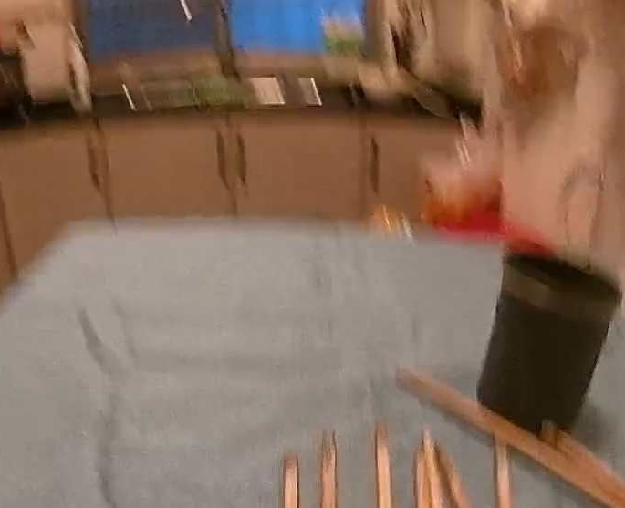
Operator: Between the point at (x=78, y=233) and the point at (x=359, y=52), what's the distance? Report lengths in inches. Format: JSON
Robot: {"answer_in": 65.1}
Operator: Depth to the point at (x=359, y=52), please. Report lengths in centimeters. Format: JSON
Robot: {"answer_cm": 202.7}
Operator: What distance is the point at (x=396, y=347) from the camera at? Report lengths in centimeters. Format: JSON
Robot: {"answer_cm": 41.8}
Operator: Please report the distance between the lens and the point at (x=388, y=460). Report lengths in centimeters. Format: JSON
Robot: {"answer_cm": 29.3}
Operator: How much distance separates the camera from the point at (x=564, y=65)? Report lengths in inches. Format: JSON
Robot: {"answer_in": 41.0}
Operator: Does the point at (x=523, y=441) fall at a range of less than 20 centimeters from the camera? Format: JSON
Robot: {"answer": false}
